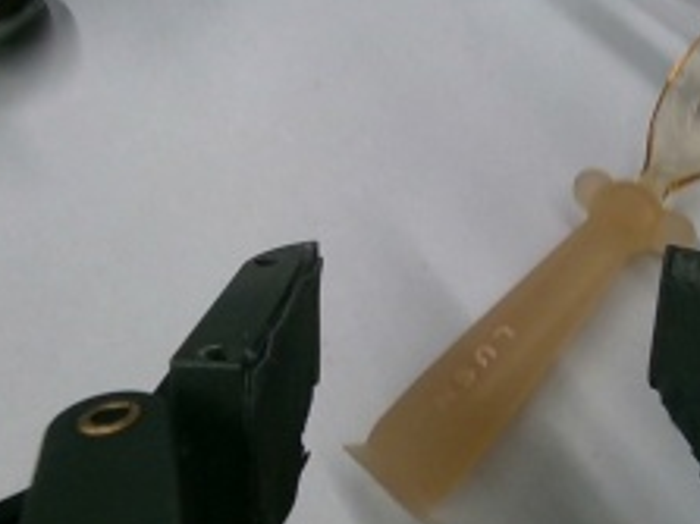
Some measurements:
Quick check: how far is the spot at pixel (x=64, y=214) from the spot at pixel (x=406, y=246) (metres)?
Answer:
Roughly 0.091 metres.
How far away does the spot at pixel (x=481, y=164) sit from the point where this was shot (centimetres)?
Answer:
It's roughly 15.8 centimetres from the lens.
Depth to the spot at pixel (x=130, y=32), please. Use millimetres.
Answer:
210 millimetres or so.
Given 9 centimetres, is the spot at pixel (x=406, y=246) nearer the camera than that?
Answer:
nope
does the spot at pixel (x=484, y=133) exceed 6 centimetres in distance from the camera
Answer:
yep
